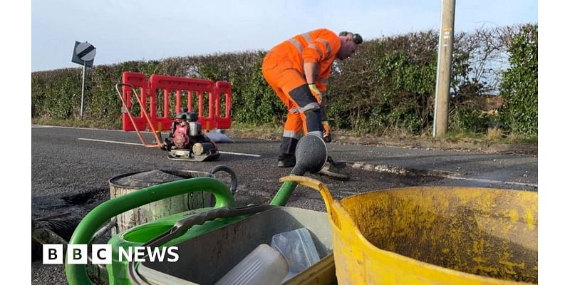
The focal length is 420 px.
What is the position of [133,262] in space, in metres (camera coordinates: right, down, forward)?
(-0.36, 0.29, 1.01)

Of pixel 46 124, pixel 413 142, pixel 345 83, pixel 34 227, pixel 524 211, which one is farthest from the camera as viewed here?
pixel 46 124

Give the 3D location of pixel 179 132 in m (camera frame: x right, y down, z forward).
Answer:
(-1.44, -0.13, 5.78)

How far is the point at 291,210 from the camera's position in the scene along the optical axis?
154 centimetres

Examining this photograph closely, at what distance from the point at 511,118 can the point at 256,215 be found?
8449mm

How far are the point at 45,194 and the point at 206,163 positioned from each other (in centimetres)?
212

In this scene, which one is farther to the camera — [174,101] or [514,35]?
[174,101]

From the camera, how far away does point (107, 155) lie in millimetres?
6203

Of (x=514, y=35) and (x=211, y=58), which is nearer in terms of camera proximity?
(x=514, y=35)

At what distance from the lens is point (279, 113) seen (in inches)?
475

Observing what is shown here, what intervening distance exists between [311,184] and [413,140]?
7.60 metres

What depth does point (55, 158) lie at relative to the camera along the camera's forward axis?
587cm

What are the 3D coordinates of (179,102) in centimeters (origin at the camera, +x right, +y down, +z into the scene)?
(-193, -72, 769)

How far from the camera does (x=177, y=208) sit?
6.16 feet

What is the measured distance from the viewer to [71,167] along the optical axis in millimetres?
5125

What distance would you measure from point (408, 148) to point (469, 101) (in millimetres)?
2778

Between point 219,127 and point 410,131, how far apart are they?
432 cm

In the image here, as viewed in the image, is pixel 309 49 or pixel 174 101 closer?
pixel 309 49

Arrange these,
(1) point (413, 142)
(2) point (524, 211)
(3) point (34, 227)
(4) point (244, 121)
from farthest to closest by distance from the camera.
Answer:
(4) point (244, 121)
(1) point (413, 142)
(3) point (34, 227)
(2) point (524, 211)

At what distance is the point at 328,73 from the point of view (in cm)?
504

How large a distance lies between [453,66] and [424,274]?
952 centimetres

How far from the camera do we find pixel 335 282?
1107 mm

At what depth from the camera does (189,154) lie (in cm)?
570
